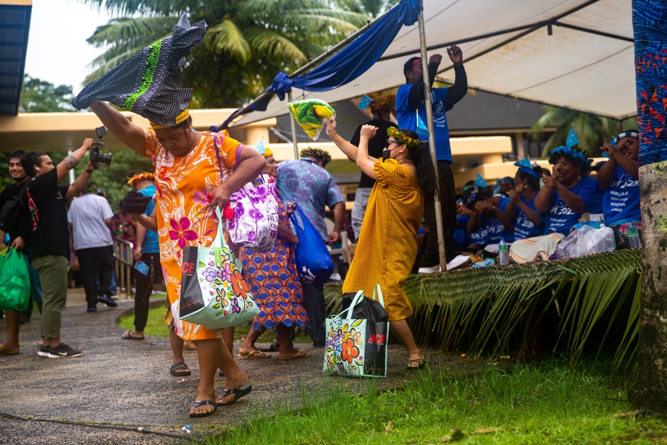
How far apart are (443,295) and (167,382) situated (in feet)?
6.84

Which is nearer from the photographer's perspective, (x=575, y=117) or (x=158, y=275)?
(x=158, y=275)

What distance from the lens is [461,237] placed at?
842cm

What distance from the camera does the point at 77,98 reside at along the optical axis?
11.9ft

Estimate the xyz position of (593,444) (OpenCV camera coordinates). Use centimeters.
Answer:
(105, 89, 273)

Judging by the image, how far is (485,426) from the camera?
319cm

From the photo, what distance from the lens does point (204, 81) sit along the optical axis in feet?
74.6

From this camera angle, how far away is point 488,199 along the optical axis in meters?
7.81

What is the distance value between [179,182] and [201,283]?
663 millimetres

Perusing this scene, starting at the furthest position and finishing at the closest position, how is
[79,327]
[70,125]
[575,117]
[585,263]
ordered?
[575,117] → [70,125] → [79,327] → [585,263]

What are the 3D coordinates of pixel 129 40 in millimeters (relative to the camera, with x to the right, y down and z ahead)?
(-6571, -5872, 21844)

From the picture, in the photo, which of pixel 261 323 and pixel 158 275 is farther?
pixel 158 275

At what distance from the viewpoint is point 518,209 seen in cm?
720

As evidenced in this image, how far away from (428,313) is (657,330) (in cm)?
236

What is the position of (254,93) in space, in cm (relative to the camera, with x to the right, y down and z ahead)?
(-274, -448, 2345)

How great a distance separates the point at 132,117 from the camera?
15219mm

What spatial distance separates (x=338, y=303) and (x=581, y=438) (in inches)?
150

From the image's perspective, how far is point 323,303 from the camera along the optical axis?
6.00 m

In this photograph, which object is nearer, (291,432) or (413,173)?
(291,432)

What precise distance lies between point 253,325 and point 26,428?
7.72ft

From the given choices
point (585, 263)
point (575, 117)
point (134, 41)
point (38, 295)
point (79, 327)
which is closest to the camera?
point (585, 263)

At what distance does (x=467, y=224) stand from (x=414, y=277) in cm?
310

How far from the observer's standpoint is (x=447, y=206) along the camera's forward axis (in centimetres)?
629
